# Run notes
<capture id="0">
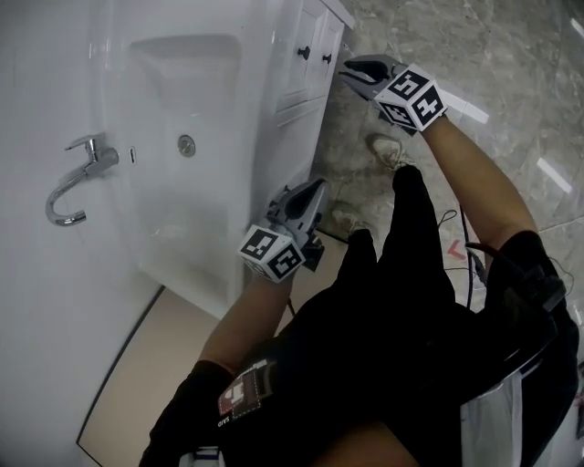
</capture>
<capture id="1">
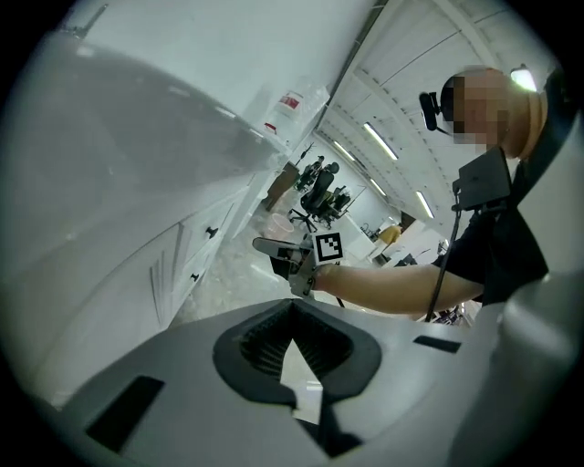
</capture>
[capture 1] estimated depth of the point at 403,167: 132.6 inches.
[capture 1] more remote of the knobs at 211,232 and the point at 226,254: The point at 226,254.
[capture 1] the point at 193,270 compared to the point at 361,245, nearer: The point at 193,270.
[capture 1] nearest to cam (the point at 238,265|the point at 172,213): The point at 172,213.
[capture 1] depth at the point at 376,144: 134.1 inches.
